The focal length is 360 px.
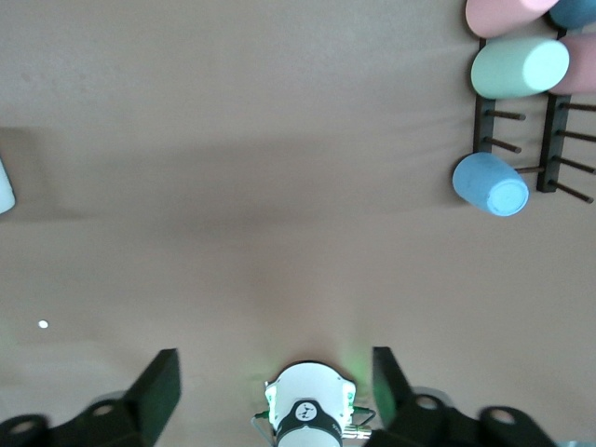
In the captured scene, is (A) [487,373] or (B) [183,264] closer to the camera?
(B) [183,264]

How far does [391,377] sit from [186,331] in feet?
2.22

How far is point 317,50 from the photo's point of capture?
0.52 metres

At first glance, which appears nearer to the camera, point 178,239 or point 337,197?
point 337,197

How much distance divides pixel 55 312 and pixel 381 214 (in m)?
0.67

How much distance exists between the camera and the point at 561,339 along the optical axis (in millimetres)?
693

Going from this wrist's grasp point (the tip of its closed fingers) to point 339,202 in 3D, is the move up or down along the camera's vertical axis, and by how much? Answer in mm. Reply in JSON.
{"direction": "up", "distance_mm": 98}

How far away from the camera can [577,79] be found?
1.488 feet

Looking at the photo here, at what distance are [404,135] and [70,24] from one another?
522 mm

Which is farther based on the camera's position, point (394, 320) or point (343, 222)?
point (394, 320)

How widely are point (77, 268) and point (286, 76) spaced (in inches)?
20.60

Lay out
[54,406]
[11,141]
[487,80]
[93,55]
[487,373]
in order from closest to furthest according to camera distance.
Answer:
1. [487,80]
2. [93,55]
3. [11,141]
4. [487,373]
5. [54,406]

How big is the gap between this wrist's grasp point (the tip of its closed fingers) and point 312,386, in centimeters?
58.5

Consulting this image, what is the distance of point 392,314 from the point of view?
0.69 meters

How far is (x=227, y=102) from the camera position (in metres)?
0.55

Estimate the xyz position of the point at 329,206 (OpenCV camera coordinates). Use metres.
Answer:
(0.049, -0.032, 0.611)

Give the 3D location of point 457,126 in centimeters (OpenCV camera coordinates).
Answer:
(24.3, -15.2, 55.3)

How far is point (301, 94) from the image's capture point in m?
0.55

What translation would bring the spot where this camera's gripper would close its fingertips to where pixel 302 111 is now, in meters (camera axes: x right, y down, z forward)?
(0.014, -0.235, 0.390)

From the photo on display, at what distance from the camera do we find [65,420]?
0.84 m

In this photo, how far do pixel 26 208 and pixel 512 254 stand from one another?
86.4cm

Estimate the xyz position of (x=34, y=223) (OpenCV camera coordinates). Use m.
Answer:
(-0.479, -0.004, 0.644)

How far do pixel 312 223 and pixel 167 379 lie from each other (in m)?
0.50

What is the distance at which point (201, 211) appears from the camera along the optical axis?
62.4cm

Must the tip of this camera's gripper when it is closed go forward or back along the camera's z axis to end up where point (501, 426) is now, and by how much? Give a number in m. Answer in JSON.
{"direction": "back", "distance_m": 0.070}

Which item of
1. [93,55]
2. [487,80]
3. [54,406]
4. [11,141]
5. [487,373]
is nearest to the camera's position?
[487,80]

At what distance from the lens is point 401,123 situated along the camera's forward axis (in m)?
0.55
